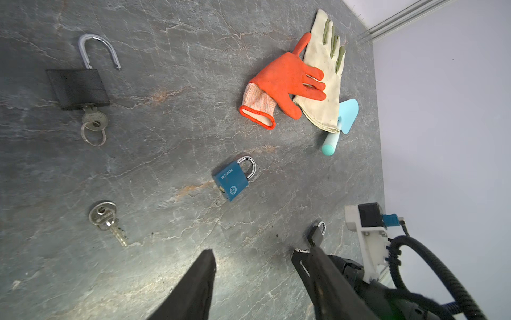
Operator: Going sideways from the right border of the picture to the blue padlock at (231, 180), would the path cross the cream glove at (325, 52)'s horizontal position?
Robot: yes
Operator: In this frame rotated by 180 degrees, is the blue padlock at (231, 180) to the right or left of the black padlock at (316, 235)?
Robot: right
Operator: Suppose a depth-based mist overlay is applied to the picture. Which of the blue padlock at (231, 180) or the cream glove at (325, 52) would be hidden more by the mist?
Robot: the cream glove
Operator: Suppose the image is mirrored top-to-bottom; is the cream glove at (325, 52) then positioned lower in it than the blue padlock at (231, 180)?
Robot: yes
